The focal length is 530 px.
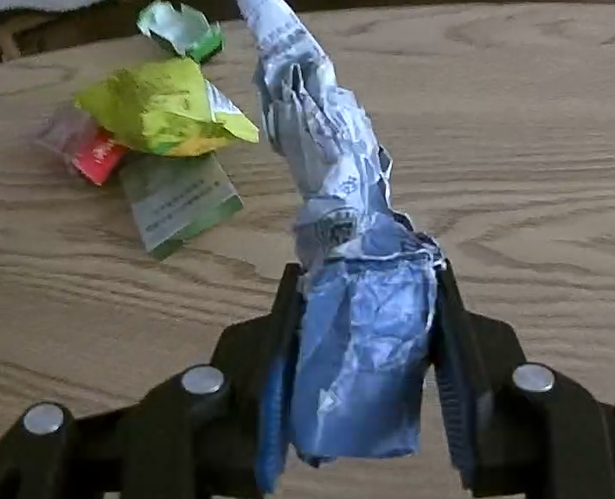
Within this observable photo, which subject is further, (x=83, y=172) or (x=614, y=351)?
(x=83, y=172)

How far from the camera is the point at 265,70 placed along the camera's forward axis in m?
0.13

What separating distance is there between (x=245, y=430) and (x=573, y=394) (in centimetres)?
4.9

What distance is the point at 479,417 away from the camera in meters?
0.07

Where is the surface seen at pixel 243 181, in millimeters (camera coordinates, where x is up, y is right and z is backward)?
(38, -36, -295)

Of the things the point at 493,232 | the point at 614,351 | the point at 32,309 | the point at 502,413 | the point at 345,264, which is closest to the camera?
the point at 502,413

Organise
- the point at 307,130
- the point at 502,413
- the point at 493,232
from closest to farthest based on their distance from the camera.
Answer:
the point at 502,413 → the point at 307,130 → the point at 493,232

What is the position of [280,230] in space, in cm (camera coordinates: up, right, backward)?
(0.9, -1.4, -26.9)

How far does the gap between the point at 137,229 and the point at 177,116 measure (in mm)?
80

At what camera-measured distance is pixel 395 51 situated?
0.33m

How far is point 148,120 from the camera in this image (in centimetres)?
24.0

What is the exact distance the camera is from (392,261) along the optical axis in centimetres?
9.9

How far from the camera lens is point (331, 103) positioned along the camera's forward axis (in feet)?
0.41

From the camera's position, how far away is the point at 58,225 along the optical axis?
31.2cm

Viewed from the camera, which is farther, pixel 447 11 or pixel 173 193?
pixel 447 11

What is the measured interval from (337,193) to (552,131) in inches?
7.89

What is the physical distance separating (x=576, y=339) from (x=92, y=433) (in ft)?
0.61

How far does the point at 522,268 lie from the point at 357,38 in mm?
209

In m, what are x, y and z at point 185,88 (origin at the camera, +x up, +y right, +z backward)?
(0.078, -0.062, -0.253)

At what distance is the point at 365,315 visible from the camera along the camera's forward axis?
0.09m

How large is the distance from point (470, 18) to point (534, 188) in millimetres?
157

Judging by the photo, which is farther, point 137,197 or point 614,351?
point 137,197

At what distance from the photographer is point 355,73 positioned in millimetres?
325
